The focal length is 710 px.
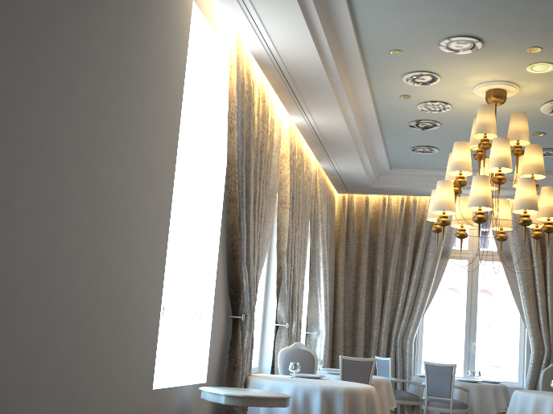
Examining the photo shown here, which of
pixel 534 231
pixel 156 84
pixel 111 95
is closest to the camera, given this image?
pixel 111 95

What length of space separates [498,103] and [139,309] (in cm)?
505

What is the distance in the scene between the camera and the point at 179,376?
6.96m

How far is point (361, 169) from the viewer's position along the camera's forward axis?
11.5m

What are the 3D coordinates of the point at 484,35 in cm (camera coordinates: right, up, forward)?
(202, 166, 704)

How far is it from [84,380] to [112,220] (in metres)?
1.07

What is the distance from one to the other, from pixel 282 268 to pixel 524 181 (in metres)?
3.43

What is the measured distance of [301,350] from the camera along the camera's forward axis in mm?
8845

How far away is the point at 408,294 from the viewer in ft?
42.1

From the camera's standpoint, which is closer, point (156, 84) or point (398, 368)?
point (156, 84)

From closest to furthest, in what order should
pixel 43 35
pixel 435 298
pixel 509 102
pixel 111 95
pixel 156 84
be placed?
1. pixel 43 35
2. pixel 111 95
3. pixel 156 84
4. pixel 509 102
5. pixel 435 298

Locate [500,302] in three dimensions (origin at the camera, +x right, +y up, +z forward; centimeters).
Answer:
(596, -256, 1907)

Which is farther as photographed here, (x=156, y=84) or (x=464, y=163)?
(x=464, y=163)

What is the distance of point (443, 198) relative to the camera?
7.84m

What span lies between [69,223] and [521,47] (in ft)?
16.5

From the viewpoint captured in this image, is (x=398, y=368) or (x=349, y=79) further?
(x=398, y=368)

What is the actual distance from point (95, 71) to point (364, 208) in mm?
9360

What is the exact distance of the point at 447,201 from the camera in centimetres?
782

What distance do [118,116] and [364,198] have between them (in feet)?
29.7

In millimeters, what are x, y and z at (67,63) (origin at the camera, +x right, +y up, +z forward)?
(-1221, 839, 4171)

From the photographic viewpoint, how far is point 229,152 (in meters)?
7.24

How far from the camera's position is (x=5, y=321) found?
11.9 ft

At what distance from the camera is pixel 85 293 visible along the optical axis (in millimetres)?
4464
